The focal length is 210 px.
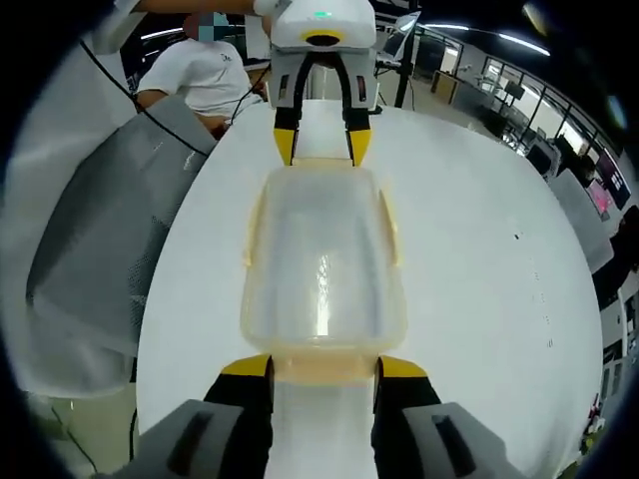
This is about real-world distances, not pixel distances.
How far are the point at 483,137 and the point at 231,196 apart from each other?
32.72 inches

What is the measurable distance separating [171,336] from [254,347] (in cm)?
10.4

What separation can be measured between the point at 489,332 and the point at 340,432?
0.206 metres

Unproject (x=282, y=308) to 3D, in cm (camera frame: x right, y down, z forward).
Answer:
(-3.3, 4.7, 17.1)

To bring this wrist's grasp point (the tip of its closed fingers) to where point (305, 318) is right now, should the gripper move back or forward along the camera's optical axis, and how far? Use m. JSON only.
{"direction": "forward", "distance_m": 0.039}

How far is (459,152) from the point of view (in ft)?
1.290

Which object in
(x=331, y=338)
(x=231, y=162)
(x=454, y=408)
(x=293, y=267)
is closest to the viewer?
(x=454, y=408)

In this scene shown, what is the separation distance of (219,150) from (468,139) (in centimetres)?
68.4

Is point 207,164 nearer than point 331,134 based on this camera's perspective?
Yes

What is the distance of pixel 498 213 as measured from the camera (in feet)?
0.953

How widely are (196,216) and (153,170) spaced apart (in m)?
0.145

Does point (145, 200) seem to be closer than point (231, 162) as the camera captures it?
Yes

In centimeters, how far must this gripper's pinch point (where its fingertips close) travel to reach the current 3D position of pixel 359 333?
4.0

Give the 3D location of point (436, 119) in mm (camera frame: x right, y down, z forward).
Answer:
(380, -441, 507)

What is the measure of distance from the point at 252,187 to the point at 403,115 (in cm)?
49.7

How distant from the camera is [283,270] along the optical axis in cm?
19.1

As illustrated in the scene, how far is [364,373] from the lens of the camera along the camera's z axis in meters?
0.107

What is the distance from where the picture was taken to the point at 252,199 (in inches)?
10.92

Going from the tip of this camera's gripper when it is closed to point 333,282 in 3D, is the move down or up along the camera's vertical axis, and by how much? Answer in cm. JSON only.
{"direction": "up", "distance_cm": 2.9}

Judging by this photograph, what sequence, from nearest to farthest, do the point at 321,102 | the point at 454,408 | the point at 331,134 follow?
the point at 454,408
the point at 331,134
the point at 321,102

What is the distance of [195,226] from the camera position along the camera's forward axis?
0.829 ft

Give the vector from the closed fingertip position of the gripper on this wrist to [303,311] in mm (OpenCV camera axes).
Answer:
(-26, -7, 43)

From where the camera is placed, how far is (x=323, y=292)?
181 millimetres

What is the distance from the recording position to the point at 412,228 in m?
0.258

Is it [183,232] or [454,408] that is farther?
[183,232]

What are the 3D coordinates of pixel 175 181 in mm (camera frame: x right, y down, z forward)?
(-268, -134, 303)

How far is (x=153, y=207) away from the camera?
0.265m
